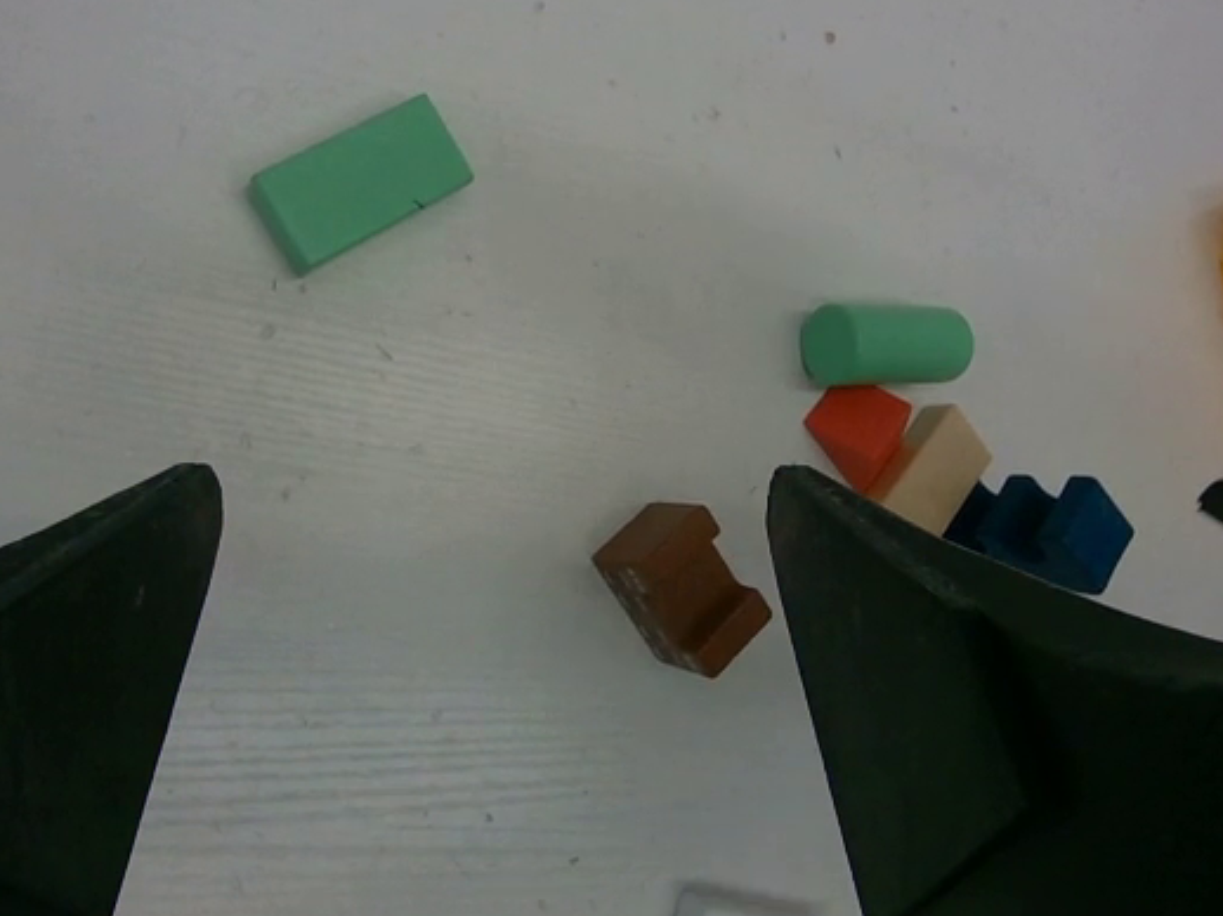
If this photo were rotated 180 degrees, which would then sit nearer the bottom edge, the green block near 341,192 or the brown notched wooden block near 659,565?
the green block
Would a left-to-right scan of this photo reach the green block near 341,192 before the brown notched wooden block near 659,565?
yes
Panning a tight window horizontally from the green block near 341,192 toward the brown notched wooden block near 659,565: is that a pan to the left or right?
right
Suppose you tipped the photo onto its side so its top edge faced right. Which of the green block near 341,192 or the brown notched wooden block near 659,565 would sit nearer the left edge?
the brown notched wooden block
